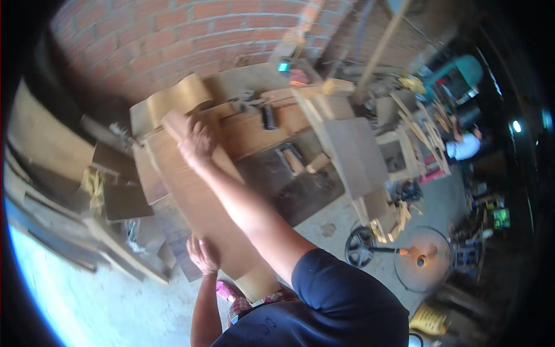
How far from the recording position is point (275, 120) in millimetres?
618

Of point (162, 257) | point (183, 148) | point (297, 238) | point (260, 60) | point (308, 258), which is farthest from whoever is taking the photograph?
point (260, 60)

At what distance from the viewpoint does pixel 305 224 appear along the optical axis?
4.479 feet

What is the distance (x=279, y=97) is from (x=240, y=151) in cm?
26.9

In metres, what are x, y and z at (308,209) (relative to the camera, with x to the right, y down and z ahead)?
(0.102, 0.117, 0.576)

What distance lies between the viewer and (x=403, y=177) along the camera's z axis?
1.534m

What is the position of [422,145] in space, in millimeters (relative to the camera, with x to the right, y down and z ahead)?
(1234, -247, 1130)

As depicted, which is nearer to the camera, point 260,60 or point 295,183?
point 295,183

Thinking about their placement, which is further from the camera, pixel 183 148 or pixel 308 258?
pixel 183 148

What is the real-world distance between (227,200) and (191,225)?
0.585 ft

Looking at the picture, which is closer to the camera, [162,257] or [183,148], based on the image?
[183,148]

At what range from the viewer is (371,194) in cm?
61.6

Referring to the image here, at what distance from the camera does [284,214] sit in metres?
0.556

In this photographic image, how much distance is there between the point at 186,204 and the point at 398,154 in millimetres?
2291

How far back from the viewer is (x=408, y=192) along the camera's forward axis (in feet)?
5.493

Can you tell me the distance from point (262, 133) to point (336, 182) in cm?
32.0

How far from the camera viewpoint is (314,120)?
2.161 ft

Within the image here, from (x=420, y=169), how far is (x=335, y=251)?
105.2cm

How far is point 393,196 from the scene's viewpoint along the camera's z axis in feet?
5.865

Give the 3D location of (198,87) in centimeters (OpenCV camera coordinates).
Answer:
(-28.0, -30.8, 53.2)

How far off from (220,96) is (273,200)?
416mm

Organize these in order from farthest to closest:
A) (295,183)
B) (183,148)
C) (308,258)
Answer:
(295,183)
(183,148)
(308,258)

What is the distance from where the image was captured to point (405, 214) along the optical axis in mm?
1581
